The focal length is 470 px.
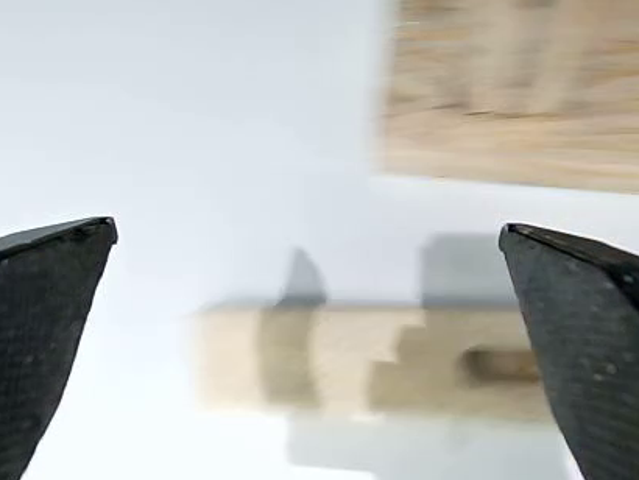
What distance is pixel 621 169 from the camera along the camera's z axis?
0.586ft

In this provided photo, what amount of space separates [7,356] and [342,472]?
0.430ft

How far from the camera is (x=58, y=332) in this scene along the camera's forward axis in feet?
0.272

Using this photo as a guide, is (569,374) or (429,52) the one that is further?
(429,52)

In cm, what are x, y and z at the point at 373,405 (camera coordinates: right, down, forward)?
(1.8, 5.4, 15.7)

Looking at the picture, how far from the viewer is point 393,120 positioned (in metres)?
0.197

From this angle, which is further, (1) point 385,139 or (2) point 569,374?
(1) point 385,139

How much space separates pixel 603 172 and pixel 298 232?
12.2 cm

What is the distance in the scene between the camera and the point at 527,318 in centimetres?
9.4

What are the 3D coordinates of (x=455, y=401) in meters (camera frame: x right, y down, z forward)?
(0.043, 0.051, 0.153)

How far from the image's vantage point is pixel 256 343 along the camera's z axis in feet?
0.569

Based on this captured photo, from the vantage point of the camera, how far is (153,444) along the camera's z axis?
0.184 metres

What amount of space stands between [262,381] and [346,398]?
30mm

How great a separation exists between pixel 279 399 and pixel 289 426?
0.020 m

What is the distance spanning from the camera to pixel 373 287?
18.7 centimetres

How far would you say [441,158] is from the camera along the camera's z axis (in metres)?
0.190

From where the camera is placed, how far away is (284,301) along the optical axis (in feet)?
0.631

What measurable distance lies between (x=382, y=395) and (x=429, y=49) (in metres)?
0.139

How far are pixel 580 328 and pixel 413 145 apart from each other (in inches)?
5.13

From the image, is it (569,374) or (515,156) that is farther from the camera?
(515,156)

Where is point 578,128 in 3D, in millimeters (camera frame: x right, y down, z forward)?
(102, -44, 182)
